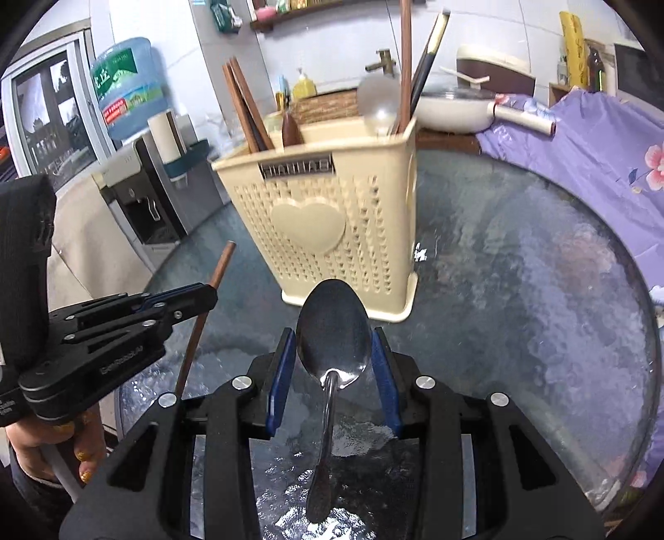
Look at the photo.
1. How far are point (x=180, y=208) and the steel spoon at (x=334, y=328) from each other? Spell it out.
Eighty-nine centimetres
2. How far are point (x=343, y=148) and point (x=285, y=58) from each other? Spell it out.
One hundred fifteen centimetres
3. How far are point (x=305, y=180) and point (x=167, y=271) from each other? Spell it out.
Thirty-six centimetres
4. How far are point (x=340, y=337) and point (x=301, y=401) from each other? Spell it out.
Ten centimetres
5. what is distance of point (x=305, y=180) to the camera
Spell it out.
Fifteen centimetres
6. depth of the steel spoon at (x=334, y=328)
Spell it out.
Twelve centimetres
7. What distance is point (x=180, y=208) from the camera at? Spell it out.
Seventy-eight centimetres
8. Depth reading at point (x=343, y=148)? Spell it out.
Twelve centimetres
